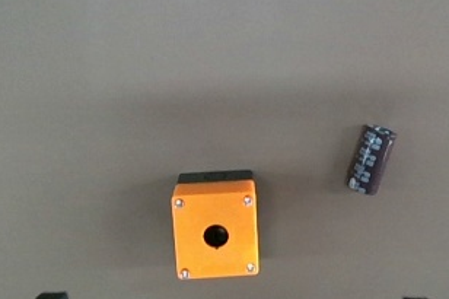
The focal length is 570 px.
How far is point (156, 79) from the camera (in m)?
0.517
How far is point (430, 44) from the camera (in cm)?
52.6
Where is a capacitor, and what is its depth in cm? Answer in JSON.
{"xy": [372, 158], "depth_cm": 52.1}
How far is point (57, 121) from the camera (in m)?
0.519
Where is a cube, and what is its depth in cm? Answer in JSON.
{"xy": [213, 226], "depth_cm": 49.7}
